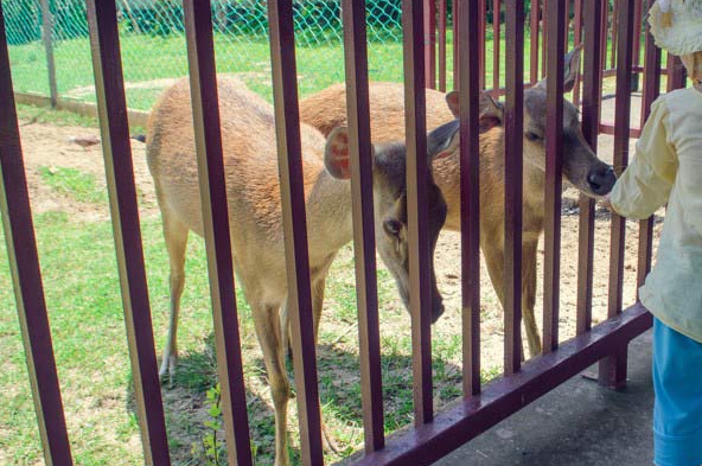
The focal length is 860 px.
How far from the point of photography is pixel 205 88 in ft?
6.26

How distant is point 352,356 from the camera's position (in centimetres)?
469

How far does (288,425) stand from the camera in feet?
13.8

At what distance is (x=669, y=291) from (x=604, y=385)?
116cm

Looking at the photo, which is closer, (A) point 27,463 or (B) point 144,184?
(A) point 27,463

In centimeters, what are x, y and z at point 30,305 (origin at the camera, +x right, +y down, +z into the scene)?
(-63, 14, 173)

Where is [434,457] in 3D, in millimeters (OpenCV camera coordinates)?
(252, 674, 2584)

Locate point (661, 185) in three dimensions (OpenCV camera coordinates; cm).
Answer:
(85, -13, 234)

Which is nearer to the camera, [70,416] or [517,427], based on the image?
[517,427]

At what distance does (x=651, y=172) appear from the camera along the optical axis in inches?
90.8

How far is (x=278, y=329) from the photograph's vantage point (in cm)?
385

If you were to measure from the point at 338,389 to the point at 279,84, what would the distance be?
255 cm

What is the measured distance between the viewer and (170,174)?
175 inches

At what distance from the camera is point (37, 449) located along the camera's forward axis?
3789 mm

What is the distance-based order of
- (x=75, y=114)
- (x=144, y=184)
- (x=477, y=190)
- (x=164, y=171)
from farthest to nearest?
1. (x=75, y=114)
2. (x=144, y=184)
3. (x=164, y=171)
4. (x=477, y=190)

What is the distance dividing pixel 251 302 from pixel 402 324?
4.75ft

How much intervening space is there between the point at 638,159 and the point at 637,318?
1.17m

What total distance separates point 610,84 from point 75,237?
25.5 ft

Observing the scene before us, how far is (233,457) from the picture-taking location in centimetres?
213

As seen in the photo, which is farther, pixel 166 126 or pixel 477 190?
pixel 166 126

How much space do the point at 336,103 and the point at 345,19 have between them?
2871mm

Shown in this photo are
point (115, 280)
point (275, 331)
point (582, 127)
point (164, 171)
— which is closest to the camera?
point (582, 127)

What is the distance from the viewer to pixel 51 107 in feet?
35.8
